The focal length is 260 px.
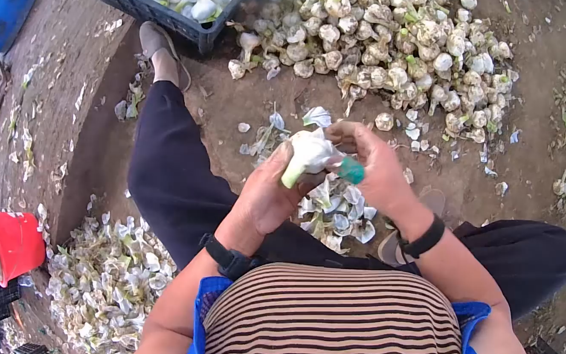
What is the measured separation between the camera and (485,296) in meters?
0.227

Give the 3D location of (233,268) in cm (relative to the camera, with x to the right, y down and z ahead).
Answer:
(-6.1, 11.3, 30.6)

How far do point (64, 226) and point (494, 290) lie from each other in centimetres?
113.8

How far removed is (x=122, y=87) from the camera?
68.1 cm

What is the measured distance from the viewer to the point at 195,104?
68.0 centimetres

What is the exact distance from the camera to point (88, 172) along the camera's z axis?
693 millimetres

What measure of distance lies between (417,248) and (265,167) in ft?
0.685

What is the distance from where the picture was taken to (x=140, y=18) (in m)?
0.578

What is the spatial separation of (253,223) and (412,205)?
190 millimetres

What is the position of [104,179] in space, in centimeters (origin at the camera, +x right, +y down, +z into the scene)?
(-59.8, 1.3, 73.0)

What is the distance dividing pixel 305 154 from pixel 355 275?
15.0 centimetres

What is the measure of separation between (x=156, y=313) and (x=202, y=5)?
58.9cm

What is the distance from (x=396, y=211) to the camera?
27.5 cm

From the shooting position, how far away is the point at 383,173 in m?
0.277

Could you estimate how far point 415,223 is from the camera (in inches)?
10.63

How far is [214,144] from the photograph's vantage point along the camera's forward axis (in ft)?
2.234

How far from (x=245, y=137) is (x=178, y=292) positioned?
1.456ft

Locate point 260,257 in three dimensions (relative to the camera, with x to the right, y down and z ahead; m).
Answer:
(-0.030, 0.109, 0.343)
